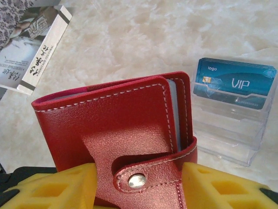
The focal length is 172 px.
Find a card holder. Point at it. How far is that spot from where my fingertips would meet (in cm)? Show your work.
Where the fingertips would meet: at (140, 171), depth: about 9.3 cm
Card holder: at (113, 126), depth: about 8.4 cm
Forward = object depth - fingertip depth = 8.4 - 9.3 = -0.9 cm
Right of the fingertips: about -1.3 cm
Down from the fingertips: about -2.6 cm
Distance = sqrt(forward^2 + right^2 + down^2) = sqrt((-0.9)^2 + (-1.3)^2 + (-2.6)^2) = 3.0 cm
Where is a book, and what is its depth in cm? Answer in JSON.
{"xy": [35, 57], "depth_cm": 44.7}
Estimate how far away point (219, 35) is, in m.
0.32
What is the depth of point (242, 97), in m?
0.23
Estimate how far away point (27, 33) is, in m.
0.50
